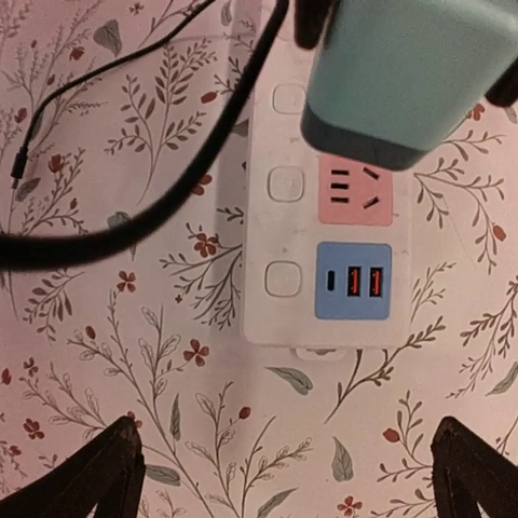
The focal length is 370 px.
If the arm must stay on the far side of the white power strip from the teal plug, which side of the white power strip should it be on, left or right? left
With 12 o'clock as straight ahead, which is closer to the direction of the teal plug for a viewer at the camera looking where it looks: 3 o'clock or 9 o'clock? 3 o'clock
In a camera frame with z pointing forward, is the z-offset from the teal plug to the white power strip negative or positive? positive
